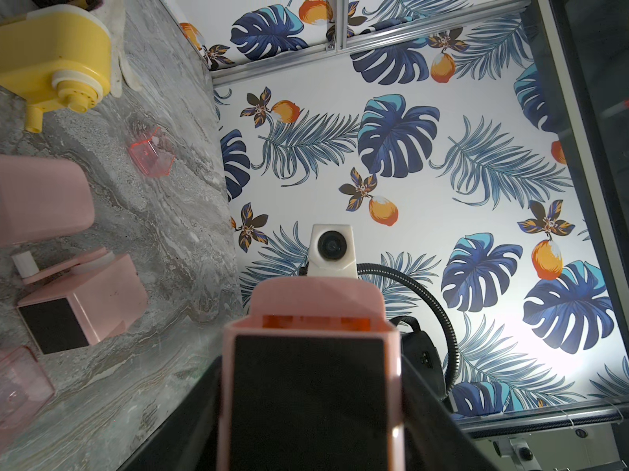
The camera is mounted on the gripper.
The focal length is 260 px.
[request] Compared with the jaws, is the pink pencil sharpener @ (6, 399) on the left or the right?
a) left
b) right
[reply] a
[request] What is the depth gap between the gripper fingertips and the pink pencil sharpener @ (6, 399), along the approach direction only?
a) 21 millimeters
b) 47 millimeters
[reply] b
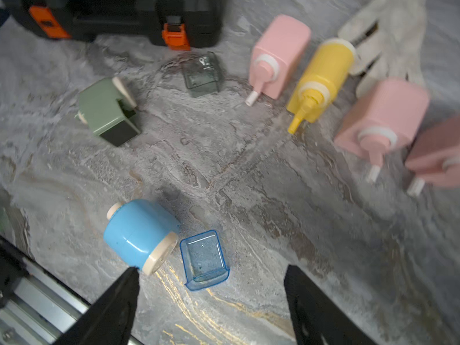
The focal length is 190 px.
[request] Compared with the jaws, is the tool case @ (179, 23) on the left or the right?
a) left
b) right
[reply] a
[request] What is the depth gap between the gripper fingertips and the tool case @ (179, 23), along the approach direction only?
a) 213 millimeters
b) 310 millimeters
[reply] b
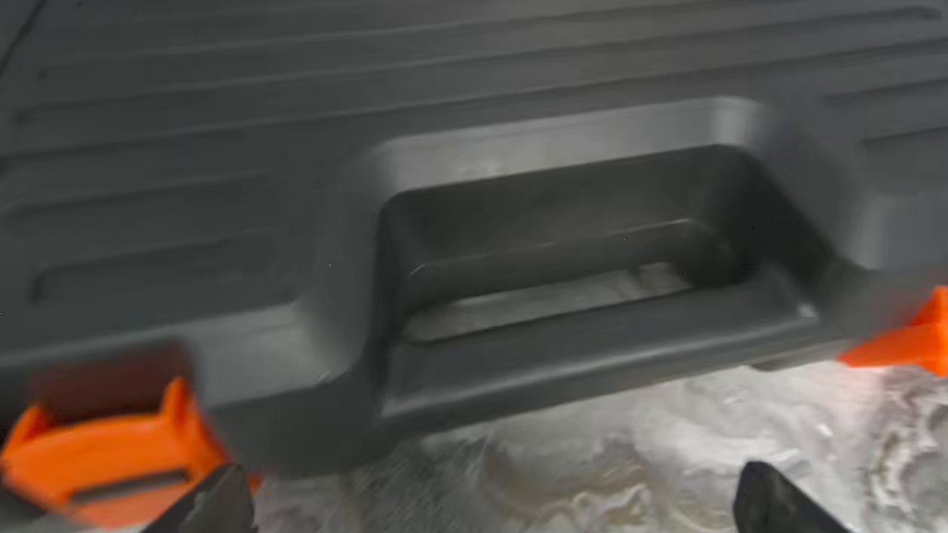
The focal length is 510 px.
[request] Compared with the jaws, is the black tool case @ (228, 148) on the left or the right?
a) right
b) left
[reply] b
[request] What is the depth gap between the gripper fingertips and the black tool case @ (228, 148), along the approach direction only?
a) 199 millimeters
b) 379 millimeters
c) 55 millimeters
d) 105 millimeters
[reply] c
